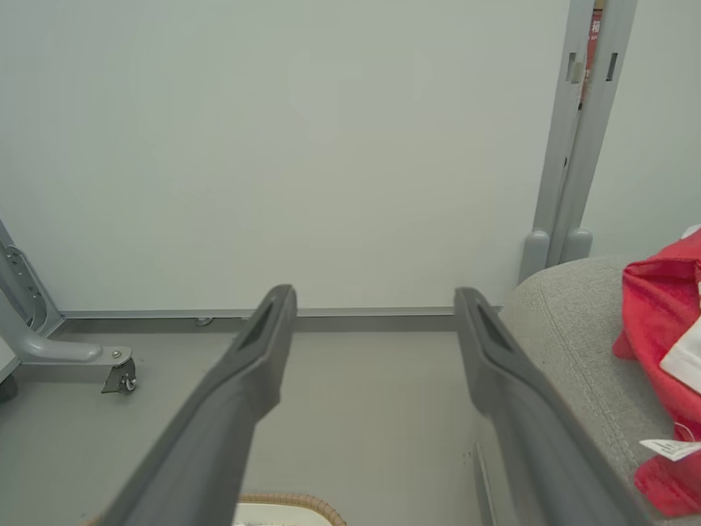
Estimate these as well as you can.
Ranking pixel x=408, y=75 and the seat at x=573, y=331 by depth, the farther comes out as pixel x=408, y=75.
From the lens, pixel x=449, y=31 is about 21 in away.
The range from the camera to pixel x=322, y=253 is 28 in.
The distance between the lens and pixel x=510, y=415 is 3 in.
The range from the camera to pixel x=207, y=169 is 26 in.
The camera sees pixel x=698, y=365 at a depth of 8 in.
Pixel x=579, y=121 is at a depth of 22 in.
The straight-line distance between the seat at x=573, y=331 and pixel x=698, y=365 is 4 in.
